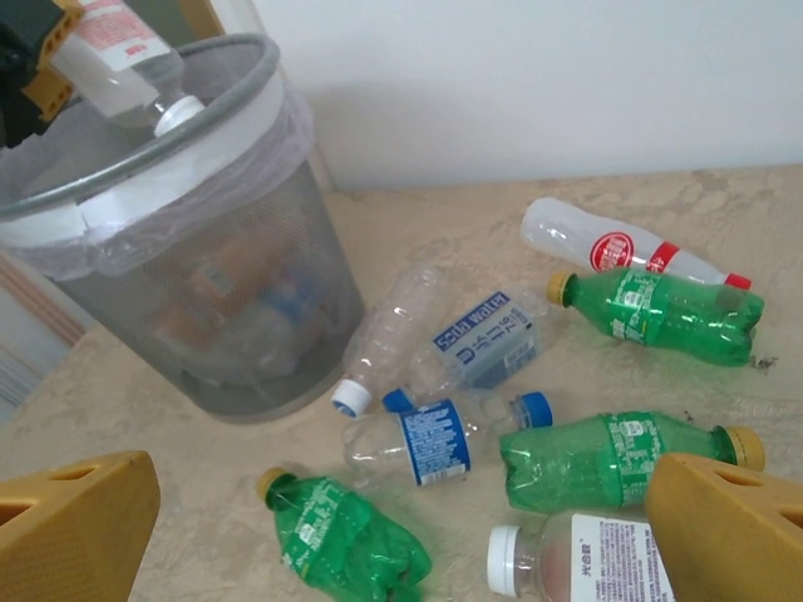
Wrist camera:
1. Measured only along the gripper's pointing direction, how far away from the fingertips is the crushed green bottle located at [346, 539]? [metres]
Estimated 0.160 metres.
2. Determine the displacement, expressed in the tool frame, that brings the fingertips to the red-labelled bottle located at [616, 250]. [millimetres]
The hand-frame displacement from the fingertips to the red-labelled bottle located at [616, 250] is 193 millimetres to the right, 90 millimetres down and 354 millimetres forward.
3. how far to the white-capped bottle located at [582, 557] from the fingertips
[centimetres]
The white-capped bottle located at [582, 557] is 25.1 centimetres away.
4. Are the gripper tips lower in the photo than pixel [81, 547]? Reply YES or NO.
NO.
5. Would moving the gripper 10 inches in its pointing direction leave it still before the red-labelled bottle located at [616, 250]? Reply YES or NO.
YES
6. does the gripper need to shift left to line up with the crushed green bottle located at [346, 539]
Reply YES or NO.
YES
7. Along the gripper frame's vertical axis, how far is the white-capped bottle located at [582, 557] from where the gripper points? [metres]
The gripper's vertical error to the white-capped bottle located at [582, 557], expressed in its own frame, is 0.193 metres down.
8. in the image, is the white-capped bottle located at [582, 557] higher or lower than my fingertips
In the image, the white-capped bottle located at [582, 557] appears lower than the fingertips.
